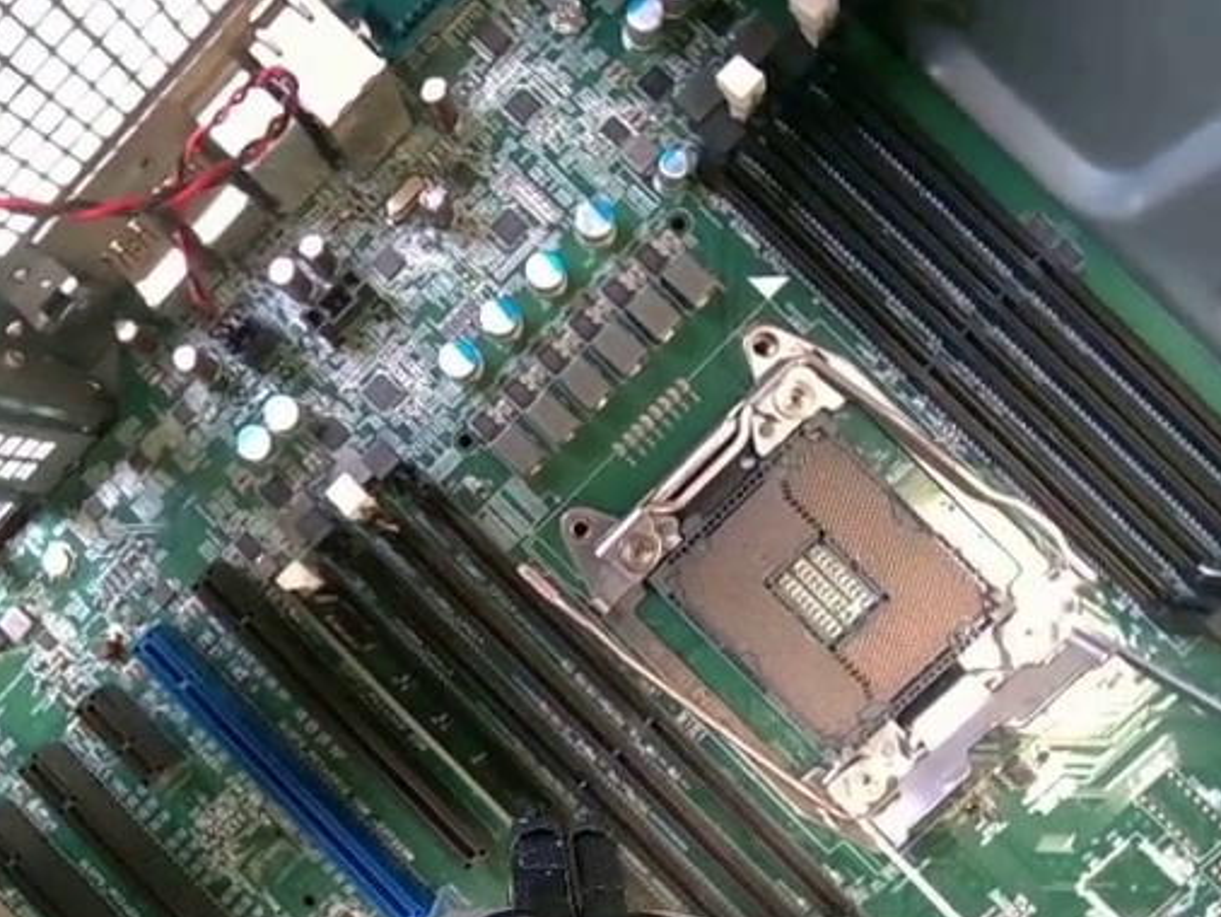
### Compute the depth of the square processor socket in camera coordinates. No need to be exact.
20 centimeters

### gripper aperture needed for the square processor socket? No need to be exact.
6 centimeters

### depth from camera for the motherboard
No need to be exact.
20 centimeters

